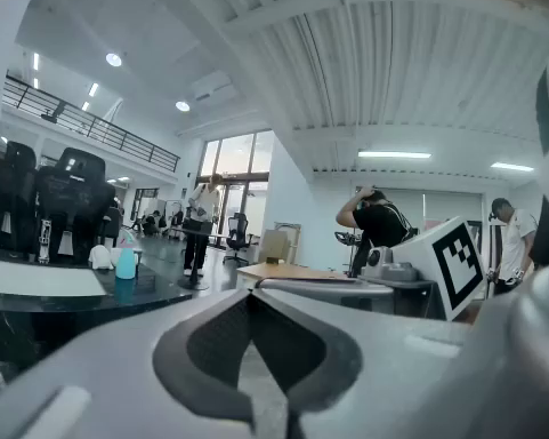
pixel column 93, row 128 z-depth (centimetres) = 302.9
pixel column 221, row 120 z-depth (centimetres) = 493.5
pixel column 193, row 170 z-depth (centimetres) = 574.2
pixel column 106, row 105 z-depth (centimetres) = 342.6
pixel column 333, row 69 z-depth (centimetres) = 139.9
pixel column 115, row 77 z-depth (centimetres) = 291.6
